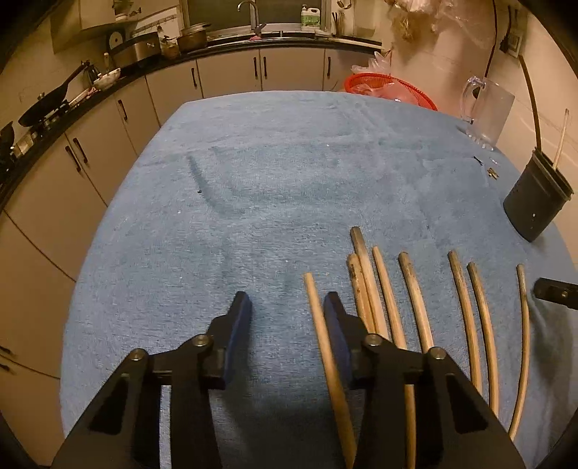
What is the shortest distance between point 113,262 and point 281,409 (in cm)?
16.1

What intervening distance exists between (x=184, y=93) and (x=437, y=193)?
1.427 meters

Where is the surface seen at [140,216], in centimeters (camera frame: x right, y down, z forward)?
(-13.1, -2.1, 16.6)

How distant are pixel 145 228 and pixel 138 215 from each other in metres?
0.022

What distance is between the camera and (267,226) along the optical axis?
159mm

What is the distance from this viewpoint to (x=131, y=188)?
18.9cm

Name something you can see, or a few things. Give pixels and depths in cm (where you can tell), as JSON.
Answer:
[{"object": "blue towel", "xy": [253, 180], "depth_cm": 18.9}, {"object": "red basket", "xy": [390, 90], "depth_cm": 49.0}, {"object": "clear glass jug", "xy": [488, 108]}]

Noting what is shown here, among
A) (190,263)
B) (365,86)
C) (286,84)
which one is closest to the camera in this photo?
(190,263)

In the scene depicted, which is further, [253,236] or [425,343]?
[253,236]

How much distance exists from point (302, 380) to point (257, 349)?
3.0 cm

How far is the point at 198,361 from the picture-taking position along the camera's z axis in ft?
0.216

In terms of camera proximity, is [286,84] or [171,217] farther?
[286,84]

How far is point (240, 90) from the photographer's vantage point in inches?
42.41

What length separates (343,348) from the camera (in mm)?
80

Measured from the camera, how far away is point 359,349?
0.239ft

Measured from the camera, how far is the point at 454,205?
17.9 cm

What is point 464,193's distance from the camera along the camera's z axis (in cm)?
19.2

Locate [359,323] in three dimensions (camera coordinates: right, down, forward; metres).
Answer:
(0.032, 0.036, 0.089)
